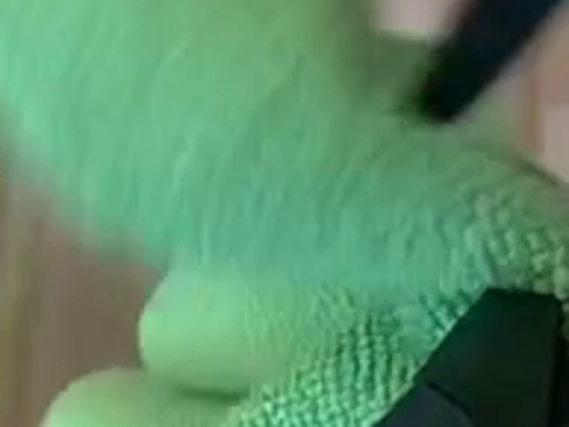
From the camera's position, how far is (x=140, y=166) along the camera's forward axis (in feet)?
0.395

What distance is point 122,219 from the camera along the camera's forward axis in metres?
0.123

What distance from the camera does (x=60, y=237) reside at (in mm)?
354

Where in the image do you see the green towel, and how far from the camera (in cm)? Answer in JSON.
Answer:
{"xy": [520, 269], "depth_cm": 9.5}

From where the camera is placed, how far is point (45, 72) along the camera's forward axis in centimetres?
12.5

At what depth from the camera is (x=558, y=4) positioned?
3.82 inches

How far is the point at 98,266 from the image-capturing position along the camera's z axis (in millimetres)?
353

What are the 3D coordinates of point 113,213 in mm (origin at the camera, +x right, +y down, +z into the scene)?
(-20, 0, 123)

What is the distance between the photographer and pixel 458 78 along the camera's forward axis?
10.3 centimetres

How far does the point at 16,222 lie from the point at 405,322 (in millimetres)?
270

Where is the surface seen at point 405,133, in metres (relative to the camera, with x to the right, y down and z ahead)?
(0.014, -0.009, 0.106)

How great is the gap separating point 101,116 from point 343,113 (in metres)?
0.031

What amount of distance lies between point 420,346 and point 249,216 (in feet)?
0.083

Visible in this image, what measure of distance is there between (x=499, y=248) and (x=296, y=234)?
0.025 m

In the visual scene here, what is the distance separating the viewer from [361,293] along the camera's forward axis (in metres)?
0.109
